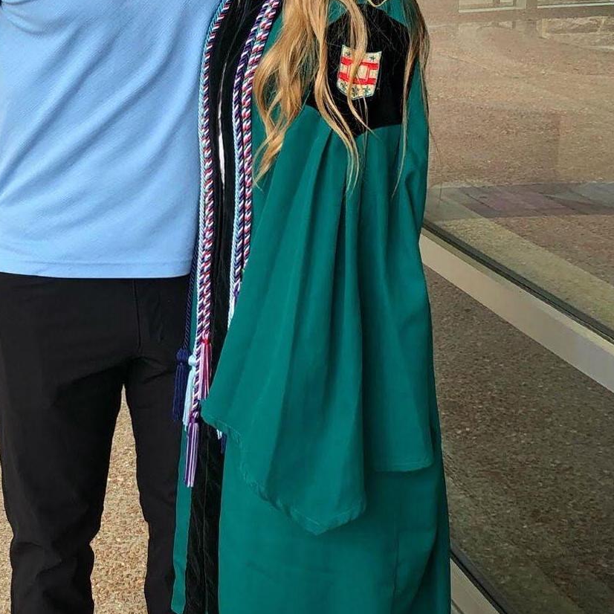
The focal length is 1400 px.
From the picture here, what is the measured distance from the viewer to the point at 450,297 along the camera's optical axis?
3340 millimetres

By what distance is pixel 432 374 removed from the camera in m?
2.14

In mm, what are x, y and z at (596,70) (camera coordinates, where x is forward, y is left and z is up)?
(2661, -542, 444)

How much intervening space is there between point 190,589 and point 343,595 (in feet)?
1.32

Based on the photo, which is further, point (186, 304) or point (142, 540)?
point (142, 540)

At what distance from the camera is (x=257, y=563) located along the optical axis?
226 centimetres

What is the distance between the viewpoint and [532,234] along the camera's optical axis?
2930mm

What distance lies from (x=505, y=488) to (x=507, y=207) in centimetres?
65

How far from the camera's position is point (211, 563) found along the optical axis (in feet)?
8.19

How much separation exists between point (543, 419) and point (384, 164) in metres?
1.14

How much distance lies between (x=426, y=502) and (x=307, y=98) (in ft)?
2.20

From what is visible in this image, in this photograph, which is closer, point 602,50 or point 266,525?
point 266,525

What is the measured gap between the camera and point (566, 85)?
280 centimetres

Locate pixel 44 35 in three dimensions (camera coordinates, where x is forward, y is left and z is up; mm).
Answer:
(2379, 453, 470)

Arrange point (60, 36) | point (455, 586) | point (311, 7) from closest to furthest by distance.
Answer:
point (311, 7), point (60, 36), point (455, 586)

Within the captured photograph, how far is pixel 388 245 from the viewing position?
206 centimetres

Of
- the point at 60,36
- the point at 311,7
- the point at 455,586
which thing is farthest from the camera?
the point at 455,586

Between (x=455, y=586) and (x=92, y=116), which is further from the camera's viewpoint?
(x=455, y=586)

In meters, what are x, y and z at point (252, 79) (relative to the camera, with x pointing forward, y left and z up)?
(2.12, 0.08, 0.35)

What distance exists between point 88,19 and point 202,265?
461 millimetres

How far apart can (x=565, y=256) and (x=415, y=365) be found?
29.7 inches

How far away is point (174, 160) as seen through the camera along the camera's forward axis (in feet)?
7.94

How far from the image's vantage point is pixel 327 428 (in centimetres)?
209
